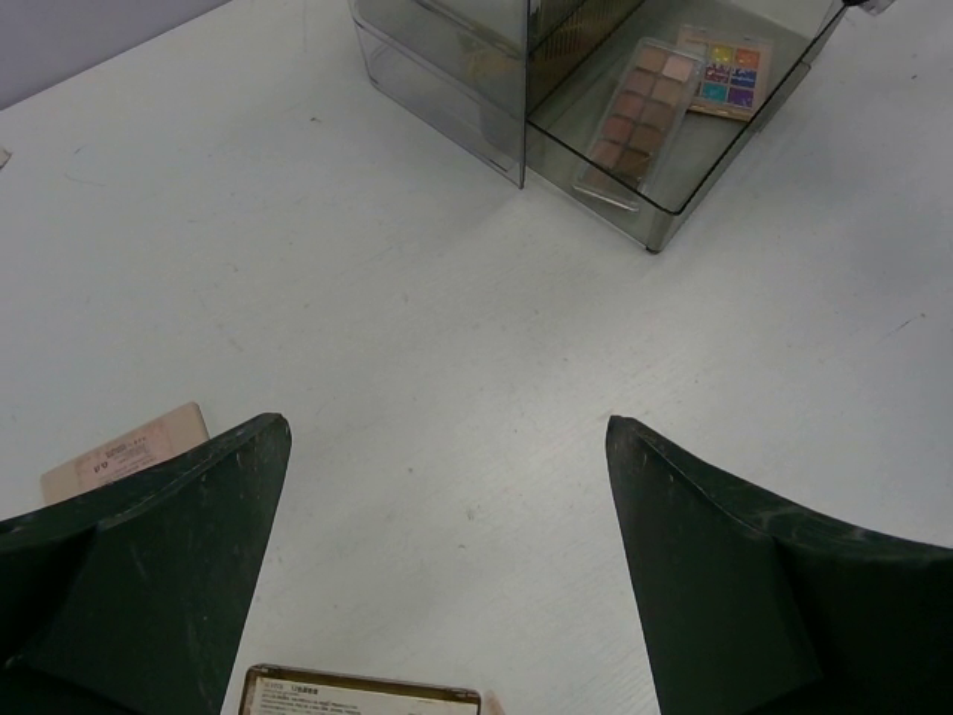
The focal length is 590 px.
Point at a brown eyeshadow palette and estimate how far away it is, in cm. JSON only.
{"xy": [660, 81], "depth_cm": 42.3}
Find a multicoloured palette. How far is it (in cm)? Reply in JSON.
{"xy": [733, 90], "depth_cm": 43.2}
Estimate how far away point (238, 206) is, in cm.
43.9
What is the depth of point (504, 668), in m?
0.32
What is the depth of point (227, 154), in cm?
45.7
